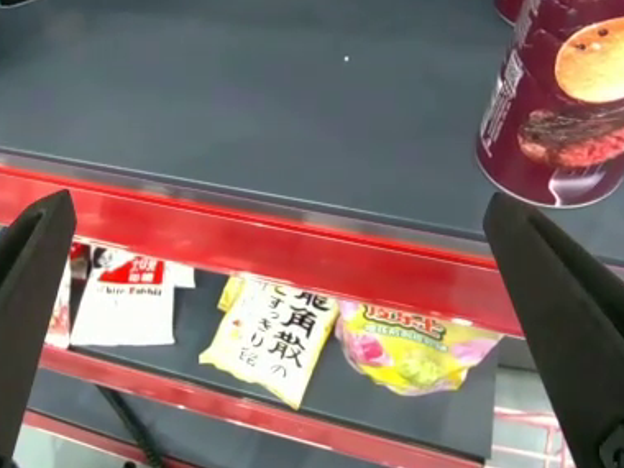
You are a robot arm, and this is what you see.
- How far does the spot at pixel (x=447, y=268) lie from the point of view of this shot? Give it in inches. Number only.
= 10.2
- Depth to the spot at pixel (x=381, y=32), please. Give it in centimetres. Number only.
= 33.8
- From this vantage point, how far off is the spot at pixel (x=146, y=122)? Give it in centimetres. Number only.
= 29.8
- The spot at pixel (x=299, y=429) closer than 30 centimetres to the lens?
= nope
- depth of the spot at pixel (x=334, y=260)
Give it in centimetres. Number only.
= 26.9
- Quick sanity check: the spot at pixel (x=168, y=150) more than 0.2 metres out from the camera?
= yep
